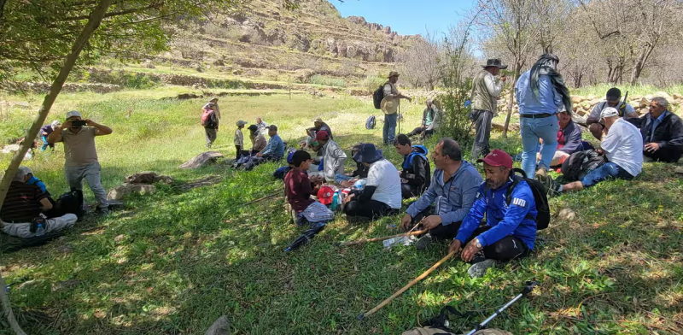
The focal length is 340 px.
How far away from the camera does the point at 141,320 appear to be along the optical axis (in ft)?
10.7

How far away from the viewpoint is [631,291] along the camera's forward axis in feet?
8.11

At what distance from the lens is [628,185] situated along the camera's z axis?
4262 mm

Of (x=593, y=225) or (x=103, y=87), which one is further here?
(x=103, y=87)

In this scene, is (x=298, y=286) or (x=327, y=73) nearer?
(x=298, y=286)

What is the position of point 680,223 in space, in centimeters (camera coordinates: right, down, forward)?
(324, 54, 323)

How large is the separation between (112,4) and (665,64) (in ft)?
82.0

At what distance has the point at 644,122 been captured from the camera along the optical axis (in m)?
5.37

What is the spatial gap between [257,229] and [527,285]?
3379 millimetres

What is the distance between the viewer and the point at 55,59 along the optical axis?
16.1ft

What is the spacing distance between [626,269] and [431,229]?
1572mm

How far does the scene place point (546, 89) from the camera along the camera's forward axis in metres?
4.09

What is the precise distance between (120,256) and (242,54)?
2427 inches

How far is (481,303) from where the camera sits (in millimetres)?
2650

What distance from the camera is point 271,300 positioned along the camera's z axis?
10.6ft

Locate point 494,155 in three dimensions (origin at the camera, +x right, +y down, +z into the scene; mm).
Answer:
(1312, -106, 2885)

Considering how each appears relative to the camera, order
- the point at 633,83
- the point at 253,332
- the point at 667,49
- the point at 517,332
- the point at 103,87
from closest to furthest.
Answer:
the point at 517,332, the point at 253,332, the point at 633,83, the point at 667,49, the point at 103,87

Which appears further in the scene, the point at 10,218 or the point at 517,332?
the point at 10,218

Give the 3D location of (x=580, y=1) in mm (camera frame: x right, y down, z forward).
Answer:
(9143, -6362, 12914)

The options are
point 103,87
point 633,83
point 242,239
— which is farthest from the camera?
point 103,87

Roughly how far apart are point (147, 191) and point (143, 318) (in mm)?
4303

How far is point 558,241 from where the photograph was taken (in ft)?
10.5

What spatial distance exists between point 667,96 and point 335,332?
10.7 metres
